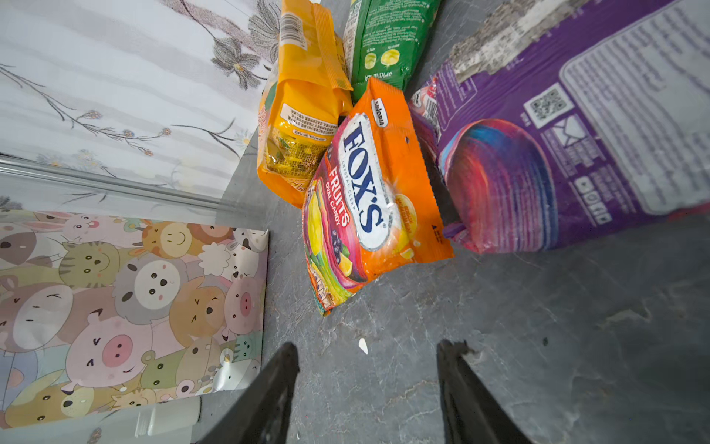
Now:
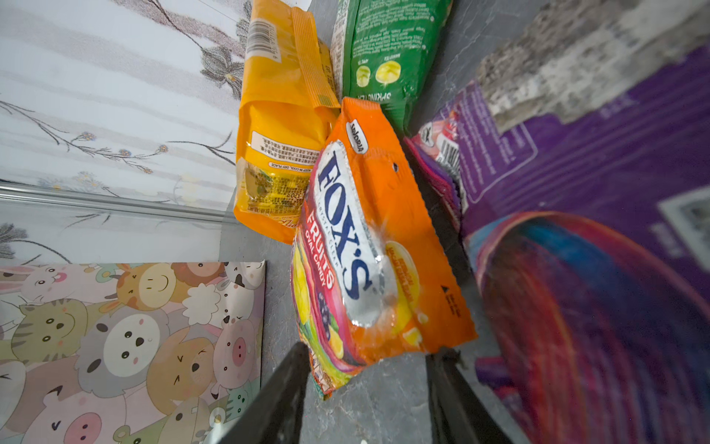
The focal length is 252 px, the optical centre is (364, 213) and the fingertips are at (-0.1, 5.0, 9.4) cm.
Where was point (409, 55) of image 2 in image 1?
[406, 45]
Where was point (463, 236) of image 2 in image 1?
[437, 157]
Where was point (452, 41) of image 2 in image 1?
[437, 39]
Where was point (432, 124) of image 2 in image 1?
[420, 90]
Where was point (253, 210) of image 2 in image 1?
[273, 171]
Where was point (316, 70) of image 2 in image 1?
[333, 58]
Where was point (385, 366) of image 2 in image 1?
[381, 277]
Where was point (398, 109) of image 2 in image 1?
[397, 82]
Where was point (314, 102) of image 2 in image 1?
[332, 84]
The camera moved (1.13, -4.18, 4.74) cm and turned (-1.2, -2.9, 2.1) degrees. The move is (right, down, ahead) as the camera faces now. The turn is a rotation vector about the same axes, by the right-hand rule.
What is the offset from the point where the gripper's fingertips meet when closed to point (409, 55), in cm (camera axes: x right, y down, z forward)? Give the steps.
In image 1: (406, 45)
Lens distortion: small, but non-square pixels can throw off triangulation
Estimated depth ≈ 12.7 cm
Right of the camera ≈ 2.3 cm
Down from the camera ≈ -7.5 cm
From the fingertips = (right, down, depth) - fingertips = (2.3, -7.5, 12.7) - (-0.1, 5.0, 9.4) = (2.4, -12.5, 3.3) cm
If I closed now, would that point be between the fingertips? no
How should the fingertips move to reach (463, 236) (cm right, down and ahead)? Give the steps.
In image 1: (437, 157)
Lens distortion: small
Corrected for the turn = (437, 157) rotated by (1.2, 2.9, -2.1) degrees = (449, 148)
Disparity in y = 148 - 236 = -88 px
Pixels from centre = 148 - 213 = -65 px
Depth = (focal length × move down - pixels from centre × move ahead) / disparity = (252 × (-4.18) - (-65) × 4.74) / (-88) = (-1053.36 - (-308.1)) / (-88) = -745.26 / (-88) = 8.5 cm
Right of the camera = (x - centre x) × depth / focal length = (463 - 364) × 8.5 / 252 = 3.3 cm
Down from the camera = (y - centre y) × depth / focal length = (236 - 213) × 8.5 / 252 = 0.8 cm
From the fingertips = (right, down, depth) - fingertips = (3.3, 0.8, 8.5) - (-0.1, 5.0, 9.4) = (3.4, -4.2, -0.9) cm
If I closed now, would that point be between the fingertips? no
